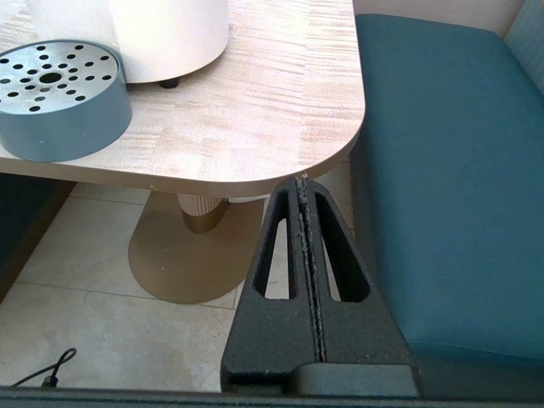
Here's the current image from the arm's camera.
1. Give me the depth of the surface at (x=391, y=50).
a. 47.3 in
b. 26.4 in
a
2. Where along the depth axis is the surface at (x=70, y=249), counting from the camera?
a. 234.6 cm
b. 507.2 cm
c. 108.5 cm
c
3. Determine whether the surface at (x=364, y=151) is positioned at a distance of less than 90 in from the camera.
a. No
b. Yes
b
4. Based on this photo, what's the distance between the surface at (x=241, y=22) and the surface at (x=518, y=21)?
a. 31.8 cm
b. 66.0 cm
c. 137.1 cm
c
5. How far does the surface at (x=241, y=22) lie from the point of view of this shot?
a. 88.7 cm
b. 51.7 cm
b
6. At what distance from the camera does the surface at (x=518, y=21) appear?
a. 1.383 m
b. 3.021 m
a
